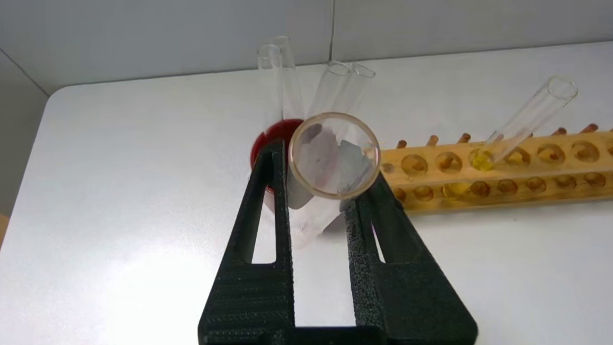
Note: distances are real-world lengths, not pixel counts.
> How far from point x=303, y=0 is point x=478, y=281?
34.6 cm
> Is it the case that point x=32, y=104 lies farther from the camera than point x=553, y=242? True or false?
True
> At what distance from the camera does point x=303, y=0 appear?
40.1 cm
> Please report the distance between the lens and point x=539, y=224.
39.1 cm
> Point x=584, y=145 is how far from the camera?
33.4 cm
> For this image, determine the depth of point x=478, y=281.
36.7 cm
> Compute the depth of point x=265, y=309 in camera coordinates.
7.3 cm
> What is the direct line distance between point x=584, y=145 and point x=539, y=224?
9.6 cm
